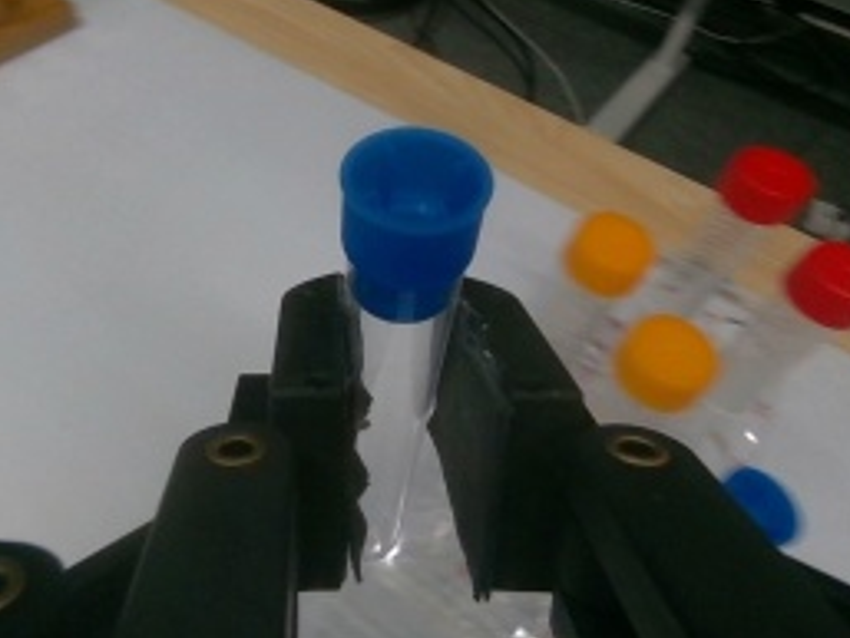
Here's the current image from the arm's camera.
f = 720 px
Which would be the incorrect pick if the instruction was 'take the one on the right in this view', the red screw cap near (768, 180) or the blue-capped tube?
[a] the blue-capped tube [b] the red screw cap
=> [a]
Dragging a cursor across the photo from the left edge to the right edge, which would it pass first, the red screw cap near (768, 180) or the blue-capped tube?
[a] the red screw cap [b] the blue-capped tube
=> [b]
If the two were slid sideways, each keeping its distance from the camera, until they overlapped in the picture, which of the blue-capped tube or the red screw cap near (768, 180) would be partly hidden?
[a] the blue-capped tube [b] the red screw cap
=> [b]
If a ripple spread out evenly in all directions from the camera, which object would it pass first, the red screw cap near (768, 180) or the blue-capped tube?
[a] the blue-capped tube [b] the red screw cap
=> [a]
